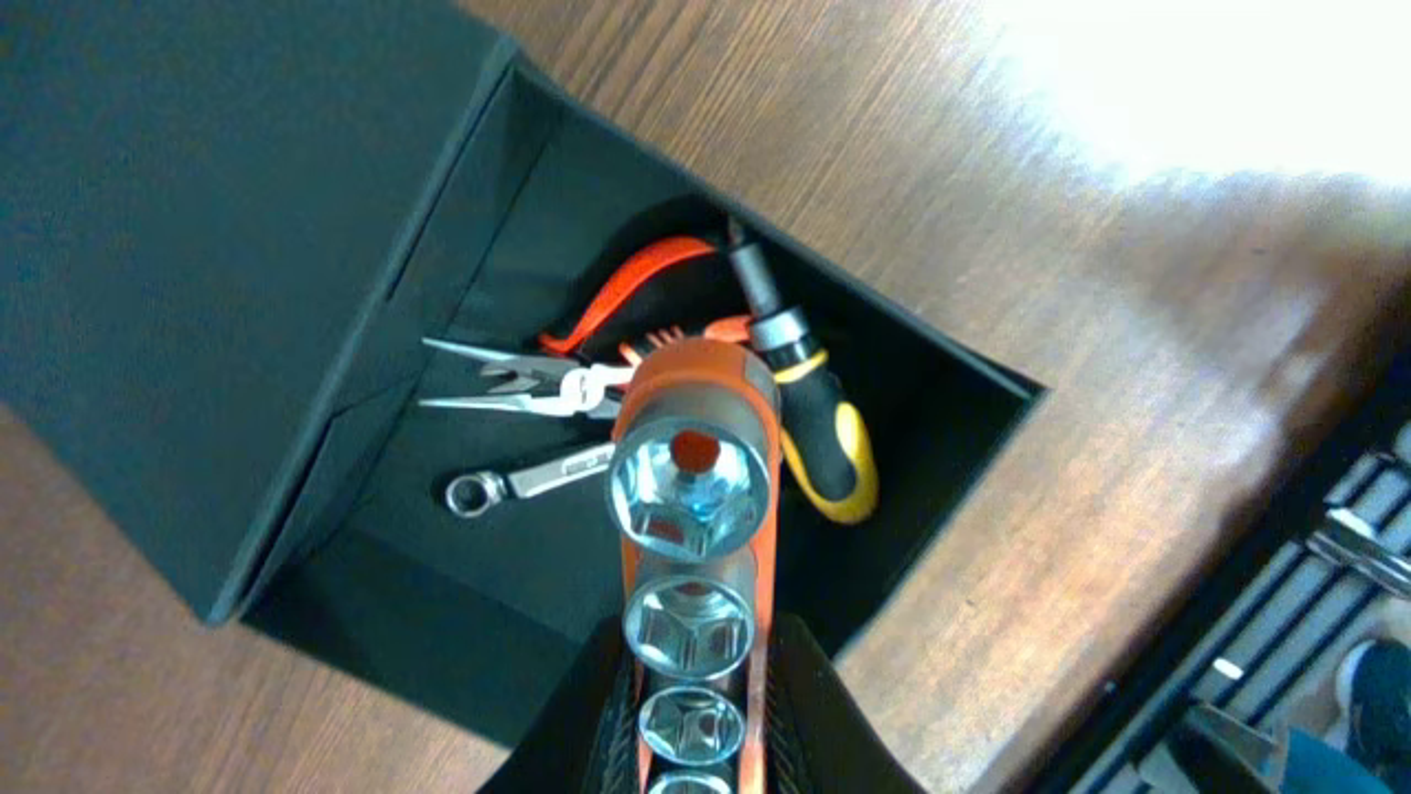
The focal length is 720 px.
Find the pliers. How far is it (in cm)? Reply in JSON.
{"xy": [556, 387], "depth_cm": 27.1}
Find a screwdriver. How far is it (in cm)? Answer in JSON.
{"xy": [825, 431], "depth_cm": 25.3}
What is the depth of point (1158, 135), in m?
0.28
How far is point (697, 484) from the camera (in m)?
0.08
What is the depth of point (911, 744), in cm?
34.7
